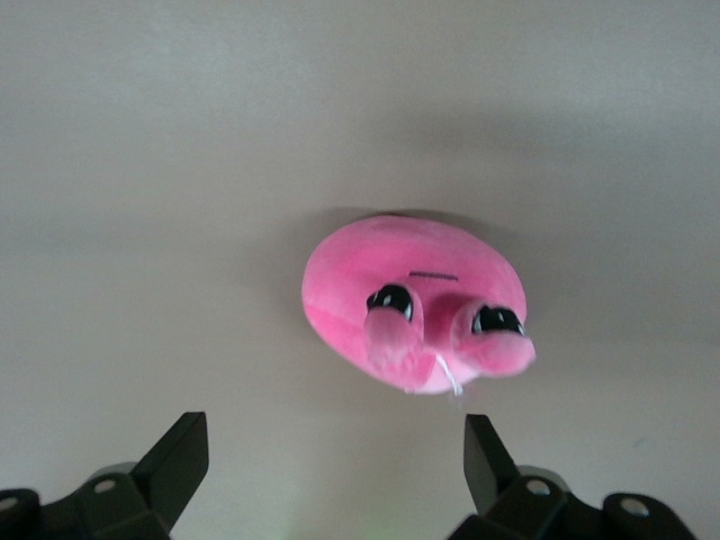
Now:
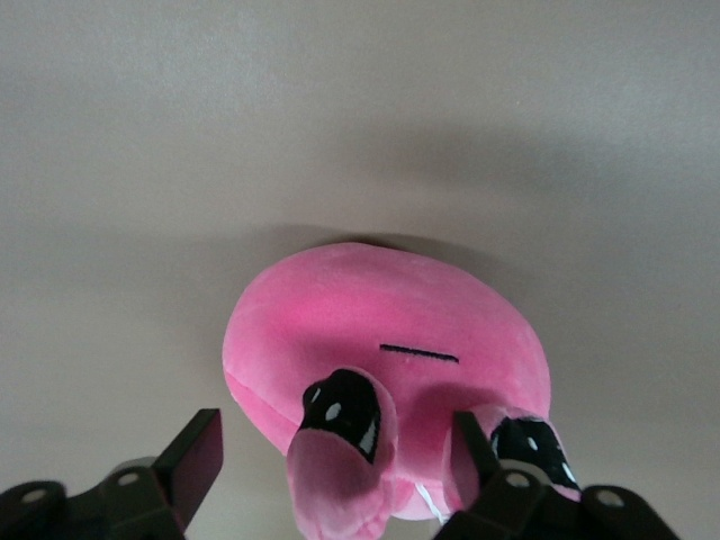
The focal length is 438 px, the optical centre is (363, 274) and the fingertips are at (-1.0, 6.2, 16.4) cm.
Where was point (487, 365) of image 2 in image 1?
[476, 282]
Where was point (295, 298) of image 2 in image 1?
[352, 250]
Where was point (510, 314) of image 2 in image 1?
[492, 254]
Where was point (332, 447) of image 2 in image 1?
[388, 316]
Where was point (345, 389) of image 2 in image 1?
[392, 289]
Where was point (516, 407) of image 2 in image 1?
[494, 304]
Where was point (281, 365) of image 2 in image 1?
[347, 291]
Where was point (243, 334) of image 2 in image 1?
[319, 277]
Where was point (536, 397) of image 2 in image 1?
[510, 304]
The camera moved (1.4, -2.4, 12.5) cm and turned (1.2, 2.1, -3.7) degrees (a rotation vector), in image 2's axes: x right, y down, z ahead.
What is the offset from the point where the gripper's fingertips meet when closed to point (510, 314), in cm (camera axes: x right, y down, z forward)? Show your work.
In image 1: (492, 254)
Lens distortion: small
With the camera's turn undone = (492, 254) rotated by (-1.2, -2.1, 3.7) degrees = (475, 271)
Parallax in y = 271 - 314 = -43 px
Pixels from centre = 271 - 274 = -3 px
Depth = (focal length × move down - pixels from centre × move ahead) / parallax = (438 × (-2.4) - (-3) × 12.5) / (-43) = (-1051.2 - (-37.5)) / (-43) = -1013.7 / (-43) = 23.6 cm
Right of the camera = (x - centre x) × depth / focal length = (510 - 363) × 23.6 / 438 = 7.9 cm
Down from the camera = (y - centre y) × depth / focal length = (314 - 274) × 23.6 / 438 = 2.2 cm
From the fingertips = (right, down, depth) - fingertips = (7.9, 2.2, 23.6) - (-1.0, 6.2, 16.4) = (8.9, -4.0, 7.2) cm
Between the fingers? no
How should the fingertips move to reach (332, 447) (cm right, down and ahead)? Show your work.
In image 1: (388, 316)
Lens distortion: small
With the camera's turn undone = (388, 316) rotated by (-1.2, -2.1, 3.7) degrees = (369, 326)
Parallax in y = 326 - 447 = -121 px
Pixels from centre = 326 - 274 = 52 px
Depth = (focal length × move down - pixels from centre × move ahead) / parallax = (438 × (-2.4) - 52 × 12.5) / (-121) = (-1051.2 - 650) / (-121) = -1701.2 / (-121) = 14.1 cm
Right of the camera = (x - centre x) × depth / focal length = (332 - 363) × 14.1 / 438 = -1.0 cm
Down from the camera = (y - centre y) × depth / focal length = (447 - 274) × 14.1 / 438 = 5.6 cm
From the fingertips = (right, down, depth) - fingertips = (-1.0, 5.6, 14.1) - (-1.0, 6.2, 16.4) = (0.0, -0.6, -2.3) cm
Between the fingers? yes
